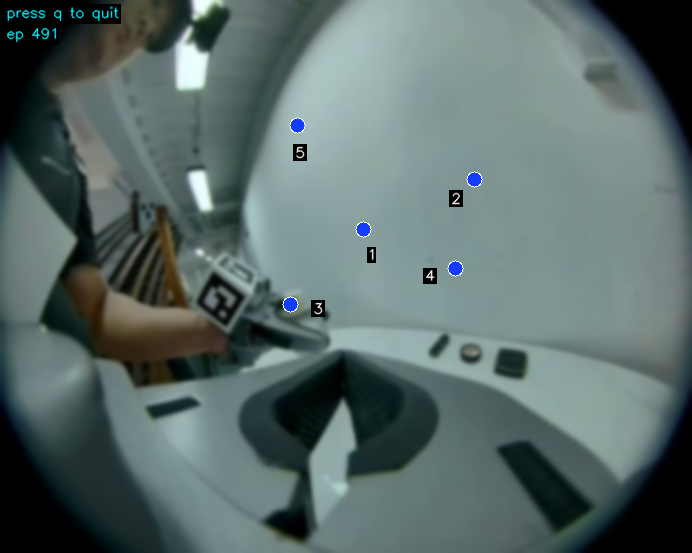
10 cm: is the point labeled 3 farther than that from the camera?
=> yes
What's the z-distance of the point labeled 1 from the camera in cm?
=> about 56.4 cm
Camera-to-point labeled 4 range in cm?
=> about 36.4 cm
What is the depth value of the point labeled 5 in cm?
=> about 66.0 cm
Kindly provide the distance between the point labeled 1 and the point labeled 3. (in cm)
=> about 41.3 cm
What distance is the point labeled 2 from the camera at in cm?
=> about 26.8 cm
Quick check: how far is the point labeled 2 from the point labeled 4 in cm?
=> about 21.1 cm
